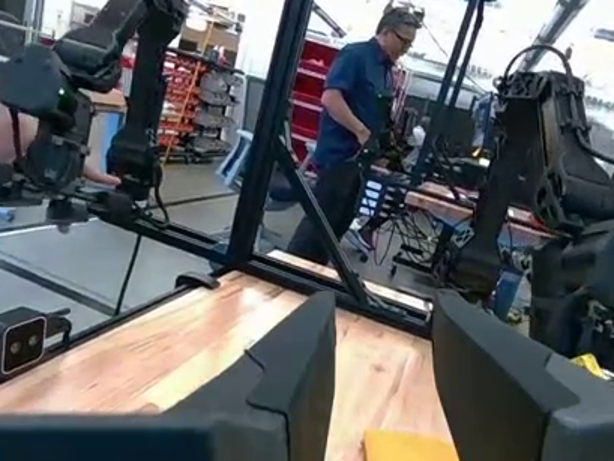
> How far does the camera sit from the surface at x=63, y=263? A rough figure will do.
265 cm.
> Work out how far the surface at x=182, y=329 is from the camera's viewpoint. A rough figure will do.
58 cm.
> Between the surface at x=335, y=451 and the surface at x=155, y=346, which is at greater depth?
The surface at x=155, y=346.
